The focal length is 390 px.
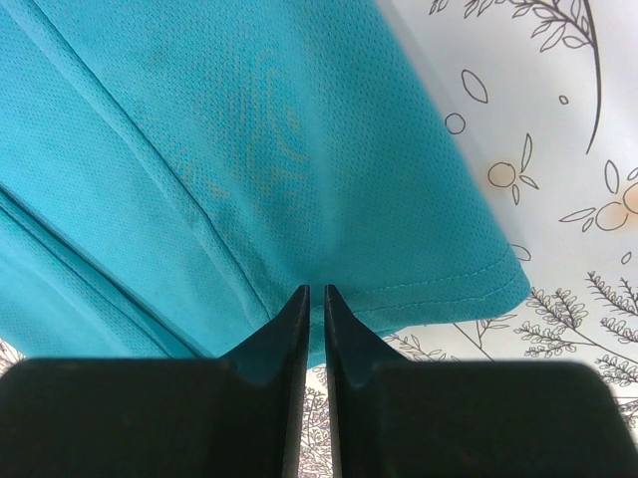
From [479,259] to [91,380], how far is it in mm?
120

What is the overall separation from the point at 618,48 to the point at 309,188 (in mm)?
92

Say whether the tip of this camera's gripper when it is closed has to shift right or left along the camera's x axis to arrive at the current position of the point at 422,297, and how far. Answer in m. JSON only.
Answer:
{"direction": "right", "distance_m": 0.038}

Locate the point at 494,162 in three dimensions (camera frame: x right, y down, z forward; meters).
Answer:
(0.054, -0.025, 0.120)

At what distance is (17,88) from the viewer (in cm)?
13.6

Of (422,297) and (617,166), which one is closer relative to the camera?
(617,166)

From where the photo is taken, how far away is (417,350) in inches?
6.56

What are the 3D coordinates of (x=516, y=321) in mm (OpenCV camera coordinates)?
(76, 30, 149)

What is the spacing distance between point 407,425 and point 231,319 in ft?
0.476

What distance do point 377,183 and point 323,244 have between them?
30 mm

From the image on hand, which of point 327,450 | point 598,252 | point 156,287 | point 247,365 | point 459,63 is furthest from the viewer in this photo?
point 327,450

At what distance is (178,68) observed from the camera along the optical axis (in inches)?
4.77

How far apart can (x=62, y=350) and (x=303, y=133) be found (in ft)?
0.571

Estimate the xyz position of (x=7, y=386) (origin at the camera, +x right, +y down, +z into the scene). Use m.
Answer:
(-0.026, 0.012, 0.032)

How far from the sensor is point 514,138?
0.115 meters

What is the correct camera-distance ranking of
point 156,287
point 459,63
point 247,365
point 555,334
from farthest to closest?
point 156,287 > point 555,334 > point 459,63 > point 247,365

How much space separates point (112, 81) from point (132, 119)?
13 mm

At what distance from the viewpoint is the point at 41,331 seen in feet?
0.645

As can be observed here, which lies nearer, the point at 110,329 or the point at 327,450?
the point at 110,329

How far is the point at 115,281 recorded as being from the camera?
17.5 cm

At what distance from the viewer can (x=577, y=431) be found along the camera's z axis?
30 millimetres

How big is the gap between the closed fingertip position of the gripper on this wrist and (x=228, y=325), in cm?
5.0

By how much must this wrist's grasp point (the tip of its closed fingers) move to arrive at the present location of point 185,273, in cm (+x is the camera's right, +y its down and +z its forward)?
(-5.4, -0.7, 1.3)

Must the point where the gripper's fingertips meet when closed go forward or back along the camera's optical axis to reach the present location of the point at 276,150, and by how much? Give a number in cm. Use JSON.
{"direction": "back", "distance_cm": 2.0}

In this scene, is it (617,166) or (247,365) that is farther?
(617,166)

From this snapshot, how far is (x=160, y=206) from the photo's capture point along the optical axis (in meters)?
0.148

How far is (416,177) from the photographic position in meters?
0.121
